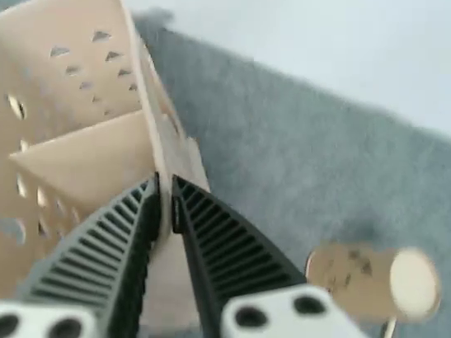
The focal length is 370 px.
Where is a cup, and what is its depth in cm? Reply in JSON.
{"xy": [374, 276], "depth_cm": 28.7}
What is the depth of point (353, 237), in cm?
38.0
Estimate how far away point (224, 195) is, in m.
0.34
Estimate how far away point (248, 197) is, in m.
0.35
